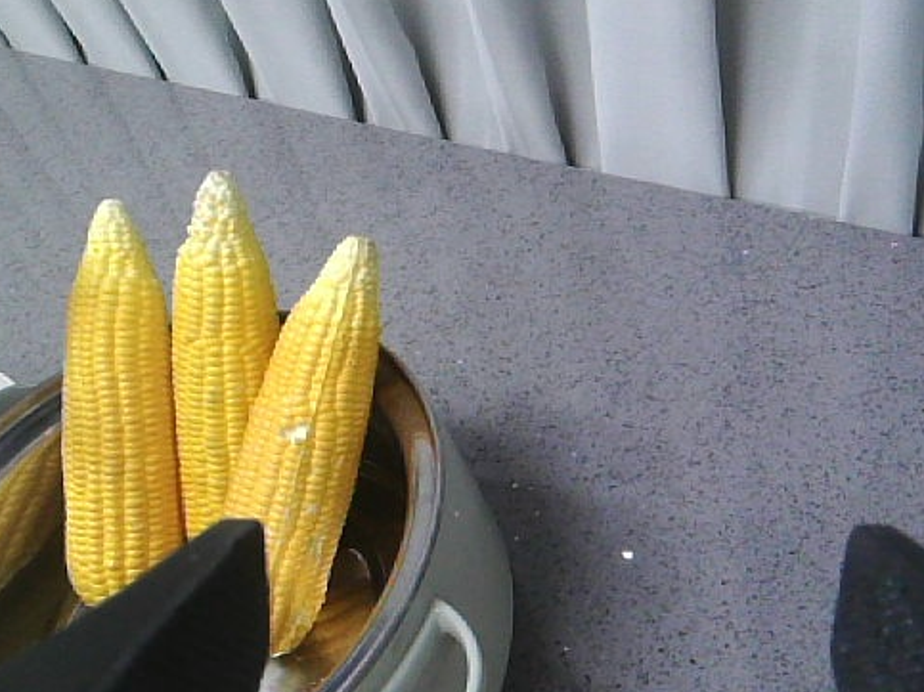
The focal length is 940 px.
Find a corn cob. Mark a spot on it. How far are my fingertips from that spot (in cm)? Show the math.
Where the fingertips would meet: at (561, 591), depth ~ 12.0 cm
Corn cob: at (226, 324), depth ~ 39.3 cm
Forward = object depth - fingertip depth = 39.3 - 12.0 = 27.3 cm
Right of the fingertips ~ -13.9 cm
Down from the fingertips ~ -4.3 cm
Total distance = sqrt(forward**2 + right**2 + down**2) = sqrt(27.3**2 + (-13.9)**2 + (-4.3)**2) = 30.9 cm
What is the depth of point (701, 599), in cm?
45.8
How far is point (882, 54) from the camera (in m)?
0.513
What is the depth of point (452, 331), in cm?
61.4
